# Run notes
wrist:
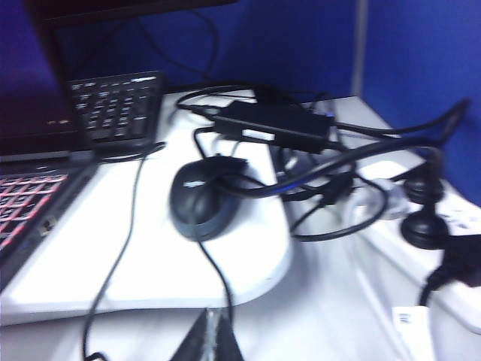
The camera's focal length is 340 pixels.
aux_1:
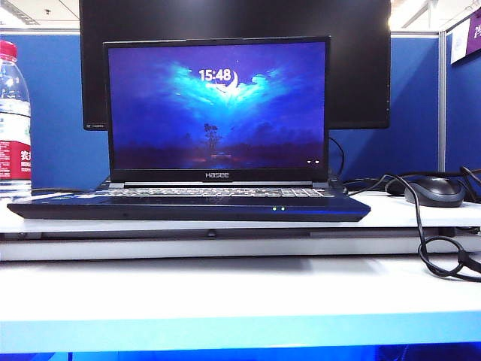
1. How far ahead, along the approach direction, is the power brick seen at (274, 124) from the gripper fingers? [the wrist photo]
approx. 29.0 centimetres
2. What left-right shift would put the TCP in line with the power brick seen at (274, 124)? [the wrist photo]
right 3.6 centimetres
